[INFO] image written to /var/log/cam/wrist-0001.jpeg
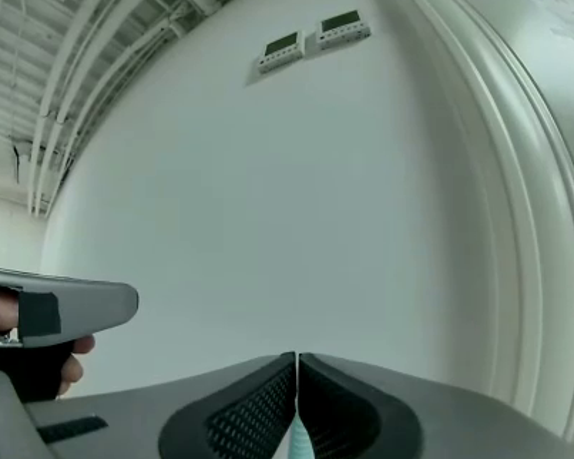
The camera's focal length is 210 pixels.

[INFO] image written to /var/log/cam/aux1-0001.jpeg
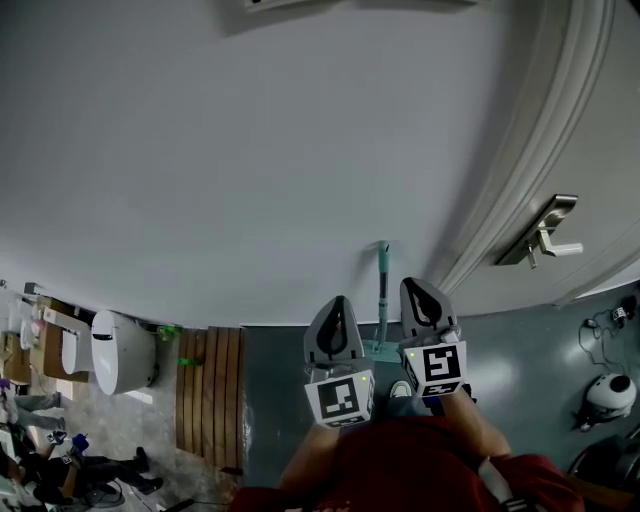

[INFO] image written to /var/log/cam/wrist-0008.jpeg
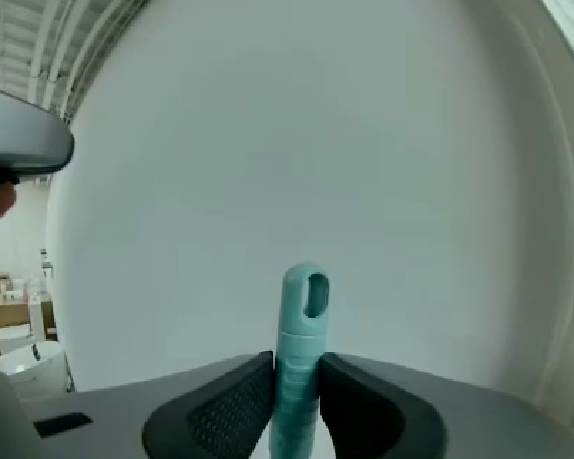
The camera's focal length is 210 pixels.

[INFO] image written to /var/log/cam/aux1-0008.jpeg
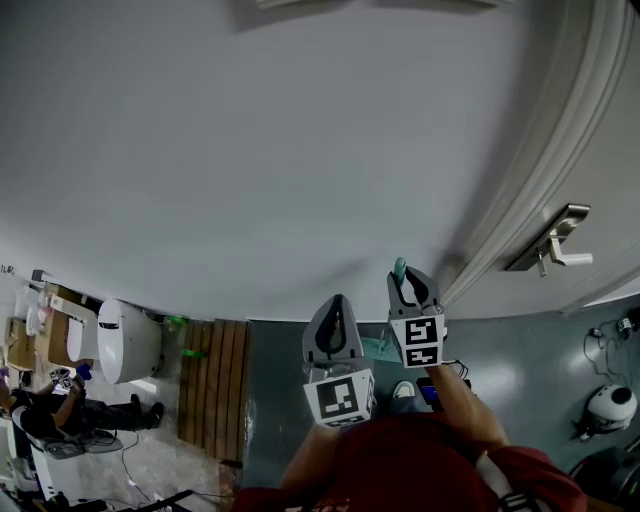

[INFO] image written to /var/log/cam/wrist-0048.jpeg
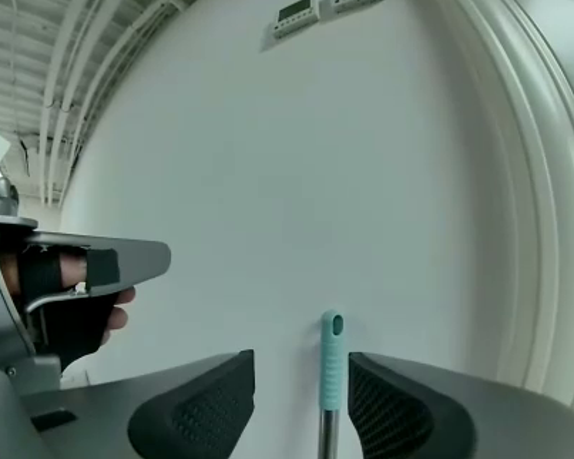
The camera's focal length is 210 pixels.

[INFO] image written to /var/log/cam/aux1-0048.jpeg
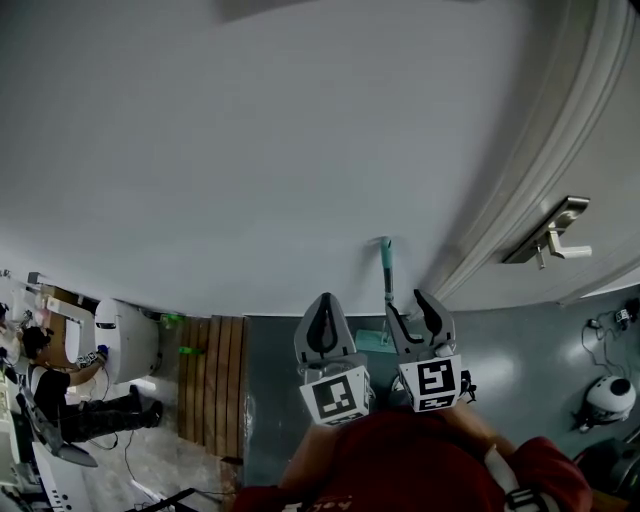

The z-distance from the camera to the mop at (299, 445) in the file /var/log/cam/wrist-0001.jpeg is 155 mm.
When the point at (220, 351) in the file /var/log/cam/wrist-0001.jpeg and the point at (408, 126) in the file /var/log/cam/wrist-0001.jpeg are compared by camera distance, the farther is the point at (220, 351) in the file /var/log/cam/wrist-0001.jpeg.
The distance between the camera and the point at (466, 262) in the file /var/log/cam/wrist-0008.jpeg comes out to 101 mm.
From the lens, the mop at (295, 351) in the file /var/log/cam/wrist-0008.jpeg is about 90 mm away.
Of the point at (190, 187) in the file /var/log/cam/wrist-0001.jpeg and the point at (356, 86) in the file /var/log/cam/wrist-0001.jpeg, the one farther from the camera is the point at (190, 187) in the file /var/log/cam/wrist-0001.jpeg.
